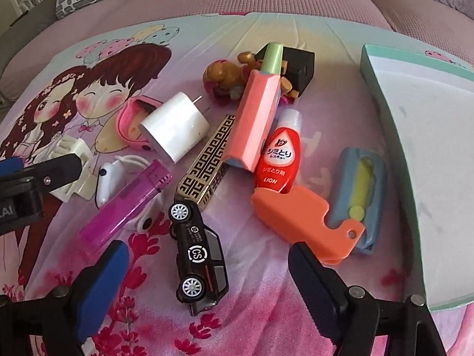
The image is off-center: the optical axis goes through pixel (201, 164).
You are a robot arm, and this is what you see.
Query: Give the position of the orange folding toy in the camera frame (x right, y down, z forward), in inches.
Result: (2.1, 0.8, 5.1)
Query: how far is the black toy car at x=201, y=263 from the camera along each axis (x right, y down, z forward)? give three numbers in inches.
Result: (-0.1, 1.8, 4.7)
